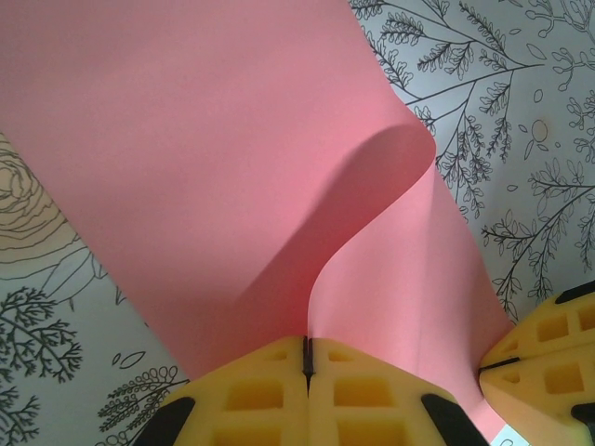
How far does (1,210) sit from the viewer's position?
78 mm

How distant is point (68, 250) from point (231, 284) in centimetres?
3.9

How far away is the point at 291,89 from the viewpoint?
0.102 m

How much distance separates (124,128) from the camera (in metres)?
0.086

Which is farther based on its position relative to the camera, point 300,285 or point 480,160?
point 480,160

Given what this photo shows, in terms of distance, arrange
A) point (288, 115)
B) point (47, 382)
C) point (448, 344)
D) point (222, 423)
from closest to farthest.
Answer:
point (222, 423) < point (47, 382) < point (288, 115) < point (448, 344)

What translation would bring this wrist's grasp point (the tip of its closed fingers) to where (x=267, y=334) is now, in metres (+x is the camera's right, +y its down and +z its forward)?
(-0.011, -0.004, 0.005)

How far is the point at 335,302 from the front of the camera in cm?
10.4

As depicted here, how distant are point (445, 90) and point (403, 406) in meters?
0.105

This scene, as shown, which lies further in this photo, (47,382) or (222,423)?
(47,382)

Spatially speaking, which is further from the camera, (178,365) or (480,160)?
(480,160)

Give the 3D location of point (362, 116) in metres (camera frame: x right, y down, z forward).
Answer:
(0.019, -0.033, 0.111)

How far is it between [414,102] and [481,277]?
0.216ft

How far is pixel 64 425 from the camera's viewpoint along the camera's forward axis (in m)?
0.082

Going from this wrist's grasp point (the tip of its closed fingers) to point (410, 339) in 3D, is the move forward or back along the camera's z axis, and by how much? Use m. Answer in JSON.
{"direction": "forward", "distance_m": 0.020}

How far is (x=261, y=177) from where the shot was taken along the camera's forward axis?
3.89 inches

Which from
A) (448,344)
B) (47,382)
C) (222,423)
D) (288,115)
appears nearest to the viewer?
(222,423)

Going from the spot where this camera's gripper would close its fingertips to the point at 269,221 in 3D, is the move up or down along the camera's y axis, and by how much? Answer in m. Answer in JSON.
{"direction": "up", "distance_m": 0.035}

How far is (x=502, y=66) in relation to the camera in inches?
5.30

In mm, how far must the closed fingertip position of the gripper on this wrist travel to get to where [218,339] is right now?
23

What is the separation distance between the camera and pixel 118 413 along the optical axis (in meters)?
0.086

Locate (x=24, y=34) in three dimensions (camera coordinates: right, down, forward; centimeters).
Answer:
(-6.1, -4.2, 7.9)

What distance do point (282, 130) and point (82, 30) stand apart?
5.2 centimetres

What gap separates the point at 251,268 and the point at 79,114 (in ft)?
0.180

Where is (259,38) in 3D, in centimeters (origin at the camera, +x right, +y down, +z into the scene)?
(-1.1, -5.1, 9.9)

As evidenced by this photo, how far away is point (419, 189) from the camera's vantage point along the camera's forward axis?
0.115 metres

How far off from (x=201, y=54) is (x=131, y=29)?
0.017 meters
